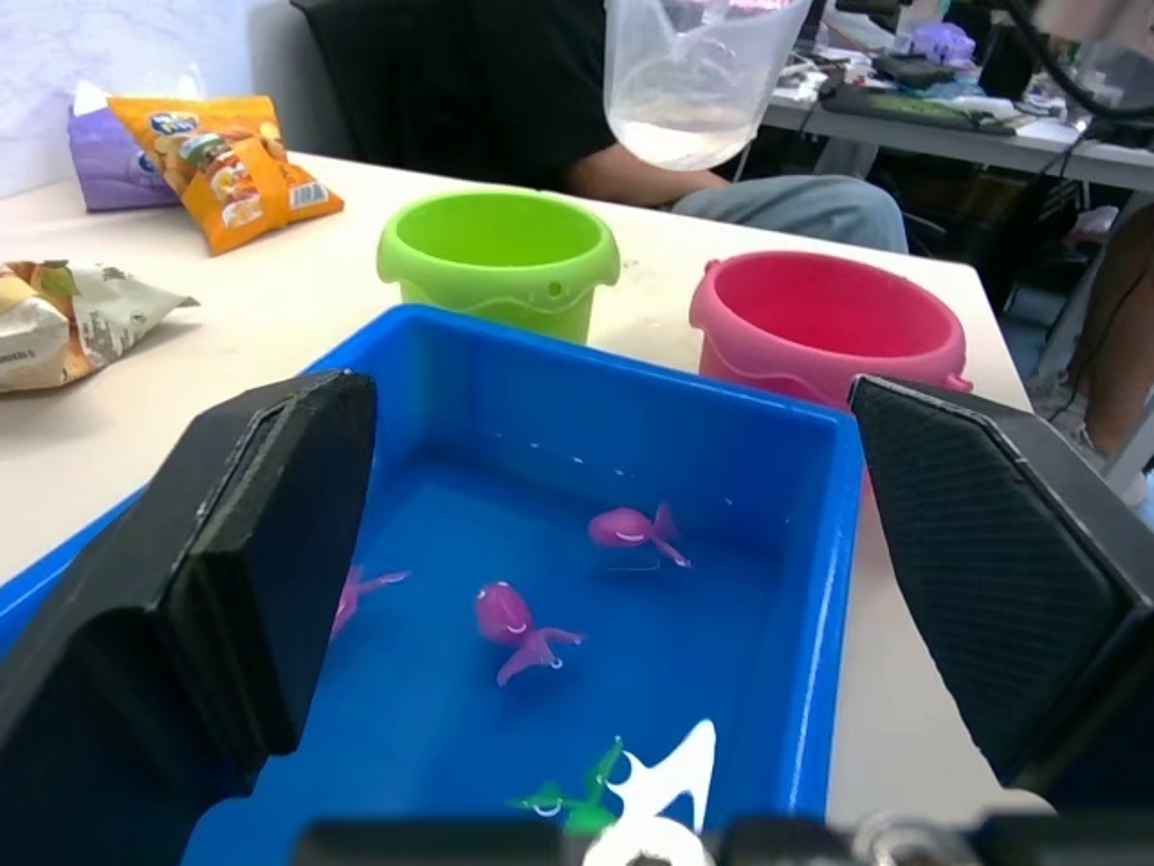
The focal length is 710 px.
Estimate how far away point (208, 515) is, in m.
0.061
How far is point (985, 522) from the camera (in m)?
0.070
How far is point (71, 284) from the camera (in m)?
0.382
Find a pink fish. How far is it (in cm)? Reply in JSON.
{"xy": [502, 612], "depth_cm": 24.3}
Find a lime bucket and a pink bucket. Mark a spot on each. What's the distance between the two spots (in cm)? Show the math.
Lime bucket: pixel (523, 284), depth ≈ 31.9 cm
Pink bucket: pixel (776, 347), depth ≈ 28.8 cm
Gap across the image ≈ 11.0 cm
Depth gap = 31.9 - 28.8 = 3.1 cm
Distance = sqrt(gap across the image^2 + depth gap^2) = sqrt(11.0^2 + 3.1^2) = 11.4 cm
